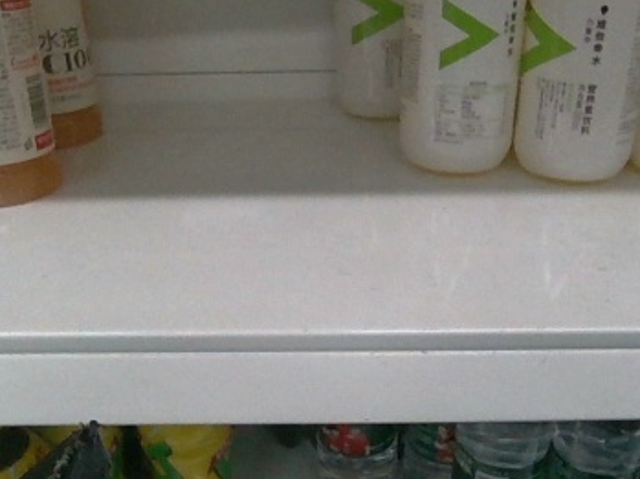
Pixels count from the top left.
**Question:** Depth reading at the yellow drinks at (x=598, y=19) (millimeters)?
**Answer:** 362

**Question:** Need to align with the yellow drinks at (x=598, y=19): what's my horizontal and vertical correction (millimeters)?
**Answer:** right by 123, up by 3

